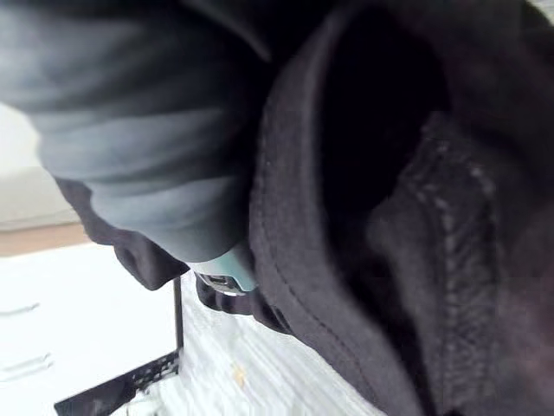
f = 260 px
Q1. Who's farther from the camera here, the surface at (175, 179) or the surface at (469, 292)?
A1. surface at (175, 179)

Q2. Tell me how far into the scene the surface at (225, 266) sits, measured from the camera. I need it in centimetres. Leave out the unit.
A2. 7.9

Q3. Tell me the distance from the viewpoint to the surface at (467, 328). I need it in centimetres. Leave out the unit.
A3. 3.7

